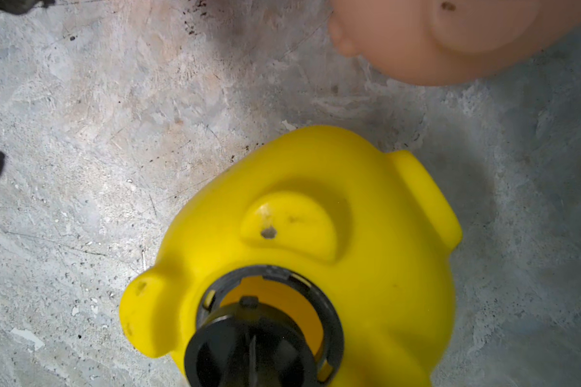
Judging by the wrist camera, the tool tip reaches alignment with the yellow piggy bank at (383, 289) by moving up.
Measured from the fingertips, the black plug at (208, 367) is 1.1 centimeters away.
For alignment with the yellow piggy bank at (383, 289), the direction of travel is right.
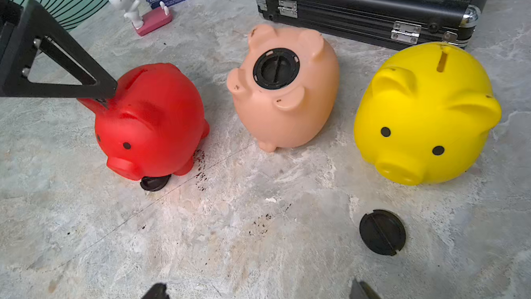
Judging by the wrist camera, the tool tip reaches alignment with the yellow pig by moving up.
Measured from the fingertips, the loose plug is 19.0 centimeters away.
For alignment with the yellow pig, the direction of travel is right.
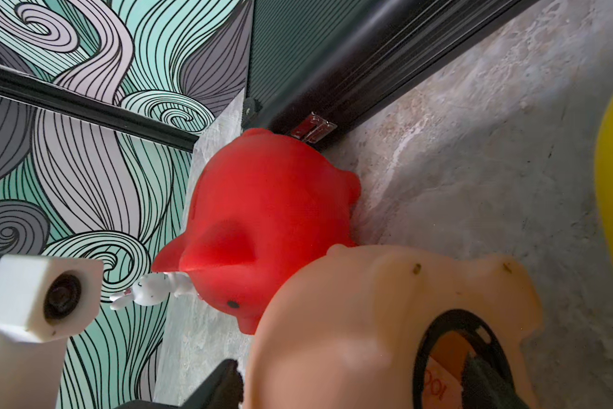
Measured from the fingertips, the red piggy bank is 9.6 centimeters away.
